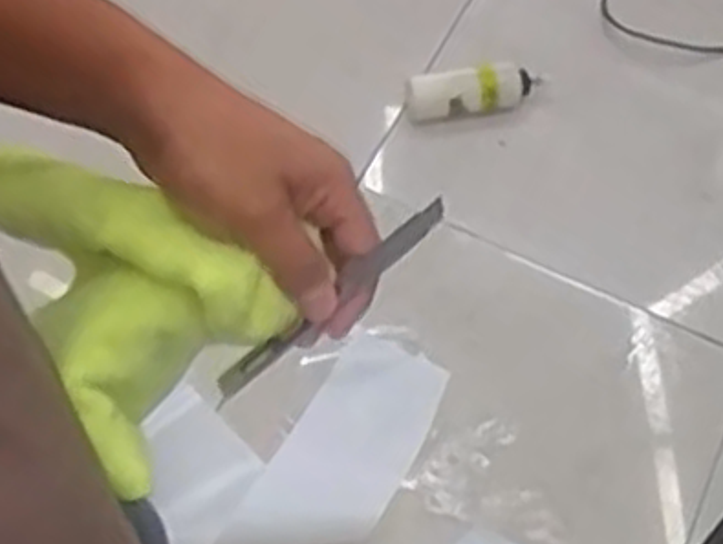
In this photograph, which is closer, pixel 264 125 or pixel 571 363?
pixel 264 125

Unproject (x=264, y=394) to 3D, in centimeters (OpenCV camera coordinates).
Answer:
(-11.5, 14.6, 138.7)

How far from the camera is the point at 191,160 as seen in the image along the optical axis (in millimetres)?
485

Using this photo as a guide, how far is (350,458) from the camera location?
135.7cm

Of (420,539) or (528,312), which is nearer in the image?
(420,539)

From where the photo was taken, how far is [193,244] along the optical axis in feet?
1.631

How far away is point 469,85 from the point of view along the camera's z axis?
1.532 metres

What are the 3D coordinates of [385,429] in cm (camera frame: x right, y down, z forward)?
(2.9, 18.7, 137.4)

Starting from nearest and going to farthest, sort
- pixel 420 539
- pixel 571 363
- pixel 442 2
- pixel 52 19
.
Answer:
1. pixel 52 19
2. pixel 420 539
3. pixel 571 363
4. pixel 442 2

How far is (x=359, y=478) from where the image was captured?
1347 mm

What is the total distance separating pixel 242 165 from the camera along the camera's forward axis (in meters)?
0.479

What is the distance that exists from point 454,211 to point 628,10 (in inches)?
16.52

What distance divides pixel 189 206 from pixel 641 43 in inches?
51.54

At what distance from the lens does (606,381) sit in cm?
146.7

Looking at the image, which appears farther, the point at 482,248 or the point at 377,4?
the point at 377,4

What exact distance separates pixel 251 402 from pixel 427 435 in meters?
0.213

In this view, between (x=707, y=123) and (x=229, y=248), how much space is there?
4.482 feet

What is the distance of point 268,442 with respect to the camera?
1.367 m

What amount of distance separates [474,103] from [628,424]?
47.2 centimetres

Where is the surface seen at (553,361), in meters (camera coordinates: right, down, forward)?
(0.252, 0.118, 1.489)

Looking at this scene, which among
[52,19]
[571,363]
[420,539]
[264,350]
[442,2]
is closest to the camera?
[52,19]

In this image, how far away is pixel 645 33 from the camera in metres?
1.640

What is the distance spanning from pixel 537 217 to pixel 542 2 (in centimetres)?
42.7
